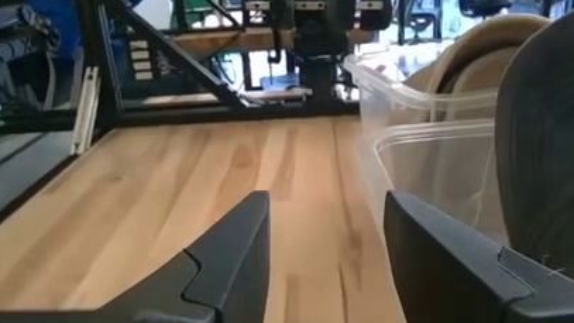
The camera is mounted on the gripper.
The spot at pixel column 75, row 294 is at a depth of 0.395 m.
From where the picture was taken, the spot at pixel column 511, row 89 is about 0.233 m away.
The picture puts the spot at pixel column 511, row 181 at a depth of 0.240 m.
